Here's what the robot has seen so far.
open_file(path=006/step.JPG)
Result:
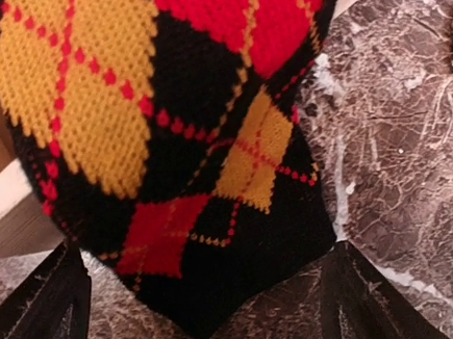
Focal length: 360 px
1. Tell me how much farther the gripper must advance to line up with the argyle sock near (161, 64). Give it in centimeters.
0.6 cm
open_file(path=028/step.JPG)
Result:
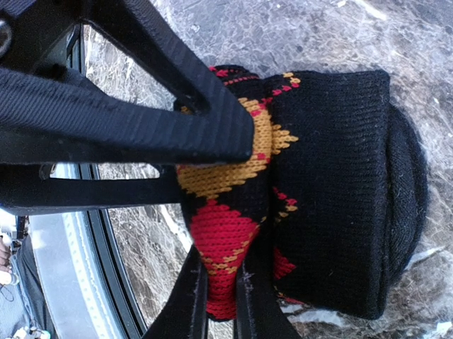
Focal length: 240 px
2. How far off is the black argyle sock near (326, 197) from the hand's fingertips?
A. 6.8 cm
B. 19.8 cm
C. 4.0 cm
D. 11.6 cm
C.
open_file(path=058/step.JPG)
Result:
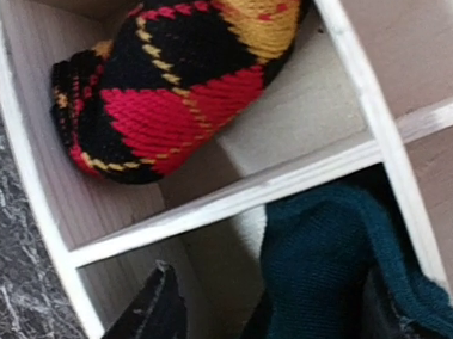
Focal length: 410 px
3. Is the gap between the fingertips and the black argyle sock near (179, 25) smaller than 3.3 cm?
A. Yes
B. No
B.
